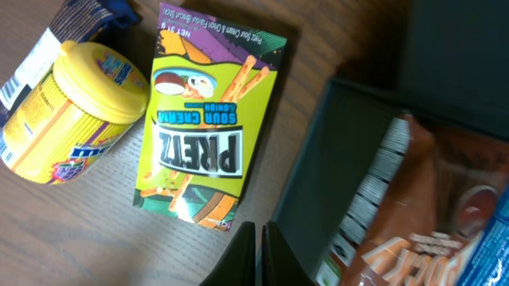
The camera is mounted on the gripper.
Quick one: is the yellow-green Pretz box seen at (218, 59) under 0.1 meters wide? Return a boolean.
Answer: True
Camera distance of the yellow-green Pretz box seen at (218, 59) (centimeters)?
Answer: Roughly 16.0 centimeters.
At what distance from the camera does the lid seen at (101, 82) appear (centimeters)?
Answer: Roughly 14.7 centimeters.
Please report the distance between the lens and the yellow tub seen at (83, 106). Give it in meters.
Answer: Roughly 0.146 meters.
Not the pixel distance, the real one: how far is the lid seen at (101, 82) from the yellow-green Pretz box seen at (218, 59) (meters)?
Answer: Roughly 0.069 meters.
